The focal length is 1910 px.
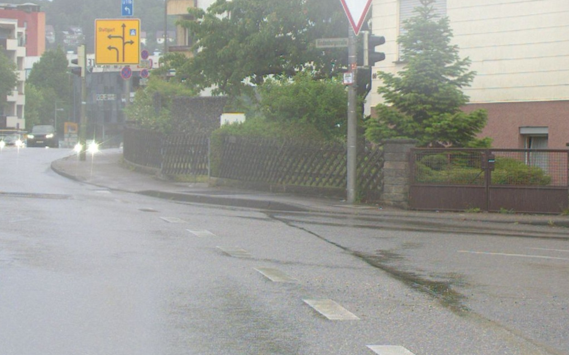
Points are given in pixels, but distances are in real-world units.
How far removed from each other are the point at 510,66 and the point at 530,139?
1499 millimetres

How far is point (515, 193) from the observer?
30014mm

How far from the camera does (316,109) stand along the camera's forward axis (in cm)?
3641

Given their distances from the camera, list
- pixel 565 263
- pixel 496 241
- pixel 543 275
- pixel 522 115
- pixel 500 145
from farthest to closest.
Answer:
pixel 522 115, pixel 500 145, pixel 496 241, pixel 565 263, pixel 543 275

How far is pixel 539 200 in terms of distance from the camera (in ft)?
97.7

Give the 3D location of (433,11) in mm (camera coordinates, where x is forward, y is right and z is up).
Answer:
(37684, 2937, 3244)

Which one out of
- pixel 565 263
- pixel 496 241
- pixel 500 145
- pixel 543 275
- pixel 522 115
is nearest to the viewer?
pixel 543 275

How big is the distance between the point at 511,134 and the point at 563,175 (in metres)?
3.42

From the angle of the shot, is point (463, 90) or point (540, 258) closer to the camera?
point (540, 258)

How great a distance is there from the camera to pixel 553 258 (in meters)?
20.4

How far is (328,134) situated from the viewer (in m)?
36.1

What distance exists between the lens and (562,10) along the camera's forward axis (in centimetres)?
3404

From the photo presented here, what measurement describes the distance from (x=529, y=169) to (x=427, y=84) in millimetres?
2205

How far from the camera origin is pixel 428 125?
105 feet

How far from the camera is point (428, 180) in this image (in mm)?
31218

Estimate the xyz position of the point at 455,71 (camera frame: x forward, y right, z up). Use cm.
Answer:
(3223, 288, 178)

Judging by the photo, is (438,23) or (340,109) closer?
(438,23)

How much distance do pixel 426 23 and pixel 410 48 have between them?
5756 millimetres

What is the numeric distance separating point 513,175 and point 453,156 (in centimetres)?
104

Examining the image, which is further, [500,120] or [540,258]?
[500,120]

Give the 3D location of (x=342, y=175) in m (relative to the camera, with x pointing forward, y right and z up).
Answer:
(32.61, 0.98, 0.03)

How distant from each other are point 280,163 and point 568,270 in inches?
614

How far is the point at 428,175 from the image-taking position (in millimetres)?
31163
